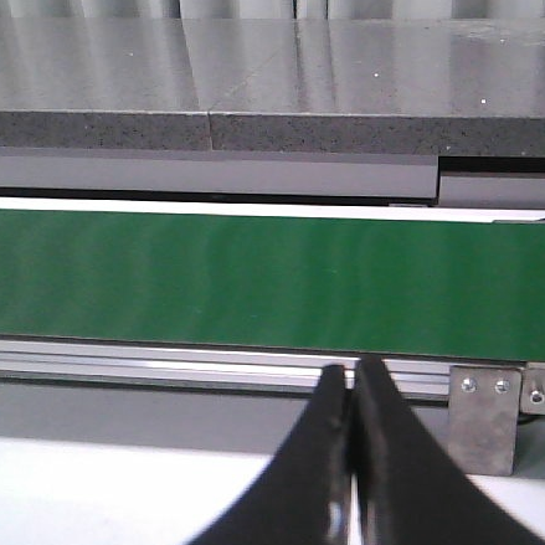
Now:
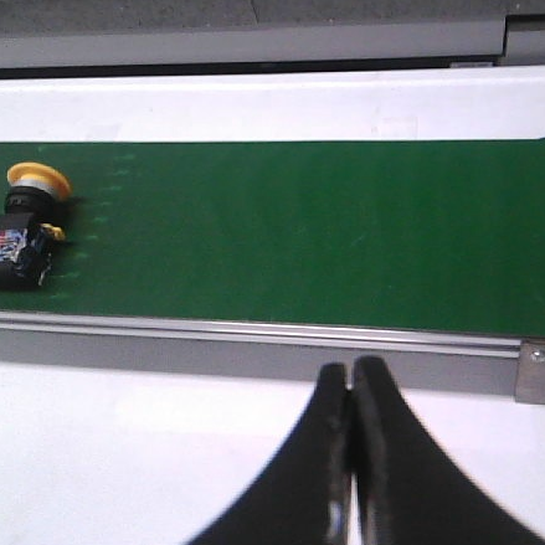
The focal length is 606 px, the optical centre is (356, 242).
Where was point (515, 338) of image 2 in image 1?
[443, 361]
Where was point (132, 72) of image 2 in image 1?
[83, 194]
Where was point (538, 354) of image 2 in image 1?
[468, 383]
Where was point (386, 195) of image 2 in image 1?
[318, 253]
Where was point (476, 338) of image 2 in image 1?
[401, 362]
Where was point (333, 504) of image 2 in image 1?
on the gripper
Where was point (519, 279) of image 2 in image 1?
[448, 316]
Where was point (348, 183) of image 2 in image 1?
[281, 244]
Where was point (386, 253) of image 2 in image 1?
[313, 295]
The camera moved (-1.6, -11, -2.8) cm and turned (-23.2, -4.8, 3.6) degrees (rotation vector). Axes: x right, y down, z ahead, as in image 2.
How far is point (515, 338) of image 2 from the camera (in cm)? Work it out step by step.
In image 1: (443, 361)
Lens distortion: small
Without the rotation = (443, 361) rotated by (23.2, 4.8, -3.6) degrees = (496, 105)
Disparity in y = 105 - 338 = -233 px
Pixels from centre = 105 - 242 = -137 px
Depth = (focal length * move down - pixels from centre * move ahead) / disparity = (606 * (-11) - (-137) * (-2.8)) / (-233) = (-6666 - 383.6) / (-233) = -7049.6 / (-233) = 30.3 cm
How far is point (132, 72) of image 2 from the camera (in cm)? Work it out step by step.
In image 1: (83, 194)
Lens distortion: small
Without the rotation = (83, 194) rotated by (23.2, 4.8, -3.6) degrees = (104, -51)
Disparity in y = -51 - 72 = -123 px
Pixels from centre = -51 - 242 = -293 px
Depth = (focal length * move down - pixels from centre * move ahead) / disparity = (606 * (-11) - (-293) * (-2.8)) / (-123) = (-6666 - 820.4) / (-123) = -7486.4 / (-123) = 60.9 cm
